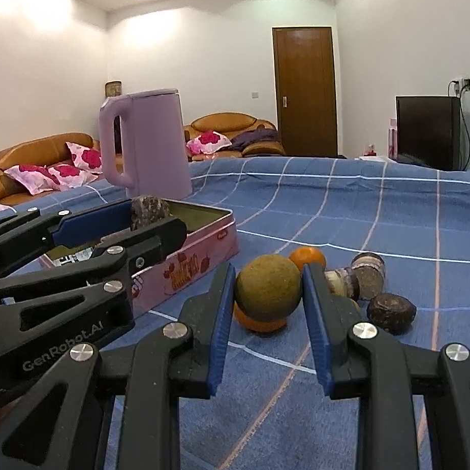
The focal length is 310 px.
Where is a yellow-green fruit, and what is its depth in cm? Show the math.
Pixel: (269, 283)
Endpoints: (268, 254), (268, 321)
Apparent span = 321 - 254 = 67 px
Actual span: about 2.5 cm
Depth = focal length * actual span / apparent span = 310 * 2.5 / 67 = 11.6 cm
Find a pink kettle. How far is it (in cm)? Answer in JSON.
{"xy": [153, 144], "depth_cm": 54.7}
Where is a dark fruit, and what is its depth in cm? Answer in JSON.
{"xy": [393, 313], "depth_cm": 19.8}
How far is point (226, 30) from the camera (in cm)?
417.7
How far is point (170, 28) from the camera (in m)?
4.137
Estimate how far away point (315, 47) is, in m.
4.278
